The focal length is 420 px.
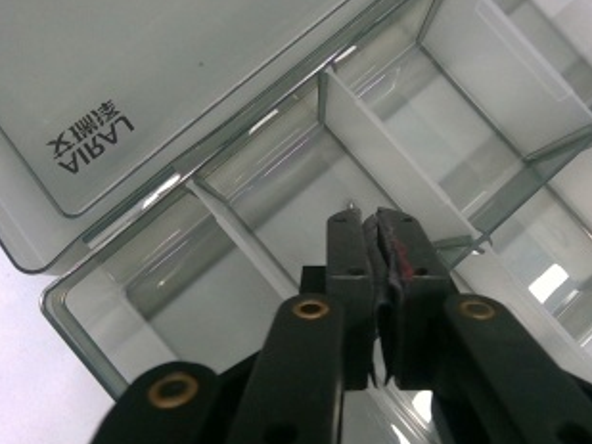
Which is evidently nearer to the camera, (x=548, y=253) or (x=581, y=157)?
(x=581, y=157)

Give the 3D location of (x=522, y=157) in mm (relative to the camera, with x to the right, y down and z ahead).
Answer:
(85, -24, 150)

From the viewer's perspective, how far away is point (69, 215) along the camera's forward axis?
0.134 meters

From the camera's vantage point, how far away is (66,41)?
161 mm

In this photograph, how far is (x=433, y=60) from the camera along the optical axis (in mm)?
154

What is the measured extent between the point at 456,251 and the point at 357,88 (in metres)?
0.074

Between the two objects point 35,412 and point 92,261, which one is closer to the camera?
point 92,261

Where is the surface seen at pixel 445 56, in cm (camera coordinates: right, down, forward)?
(5.4, -6.0, 14.7)

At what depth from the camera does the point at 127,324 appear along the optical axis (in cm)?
15.0

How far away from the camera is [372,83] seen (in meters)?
0.155

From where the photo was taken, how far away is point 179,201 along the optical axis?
0.153 m

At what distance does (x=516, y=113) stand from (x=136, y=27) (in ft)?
0.464

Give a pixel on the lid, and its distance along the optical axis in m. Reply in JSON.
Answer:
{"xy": [113, 81], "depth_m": 0.159}

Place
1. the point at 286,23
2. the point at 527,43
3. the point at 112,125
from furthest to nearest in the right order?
the point at 286,23 > the point at 112,125 > the point at 527,43

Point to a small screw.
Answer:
[353, 201]

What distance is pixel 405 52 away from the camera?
6.11 inches

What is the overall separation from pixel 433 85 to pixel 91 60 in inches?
5.06

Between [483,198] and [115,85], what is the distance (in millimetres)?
142

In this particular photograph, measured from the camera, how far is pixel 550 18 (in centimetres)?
15.7
